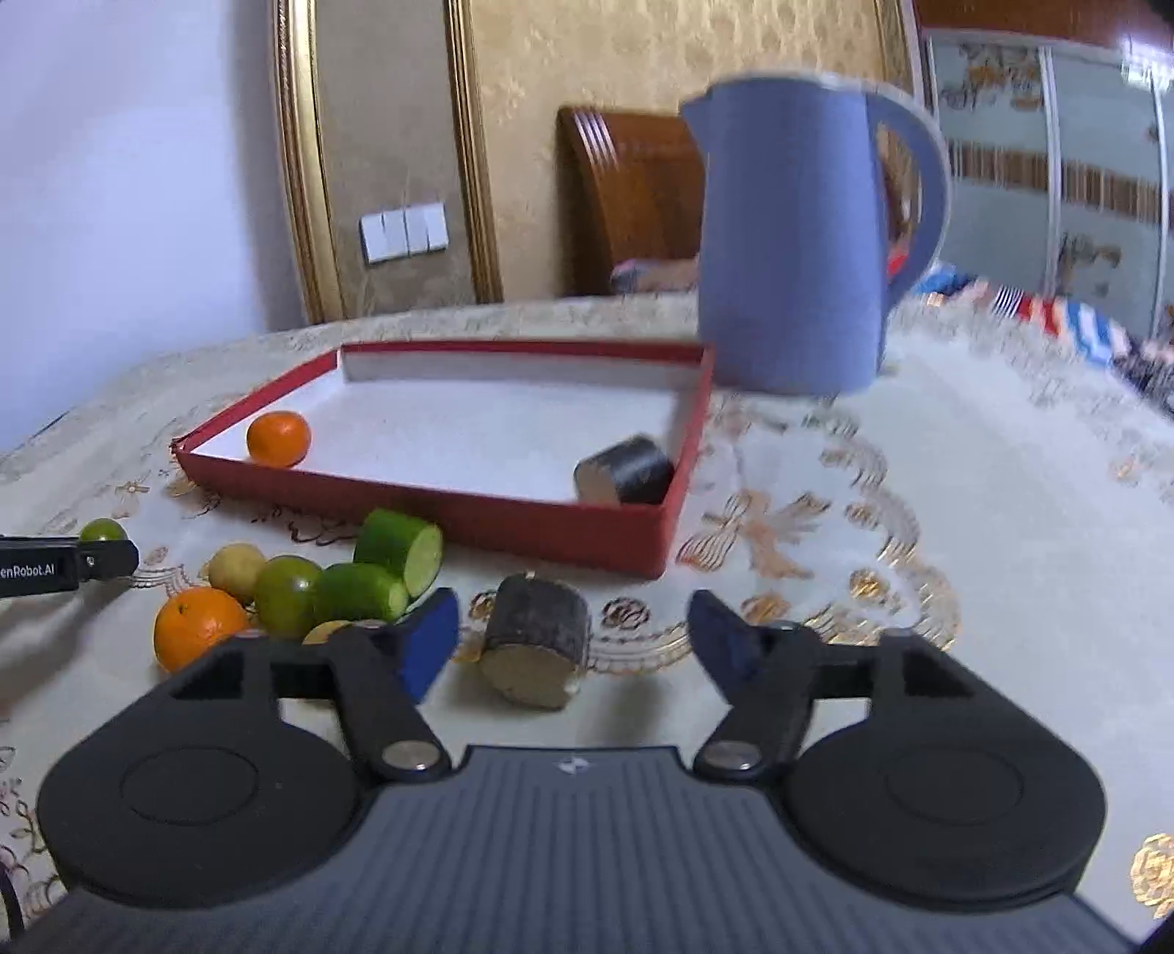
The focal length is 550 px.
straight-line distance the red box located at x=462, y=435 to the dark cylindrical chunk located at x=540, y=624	8.7 inches.
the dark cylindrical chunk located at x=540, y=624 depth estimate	5.4 inches.
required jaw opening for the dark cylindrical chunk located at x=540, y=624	1.1 inches.
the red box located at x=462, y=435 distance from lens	13.4 inches.
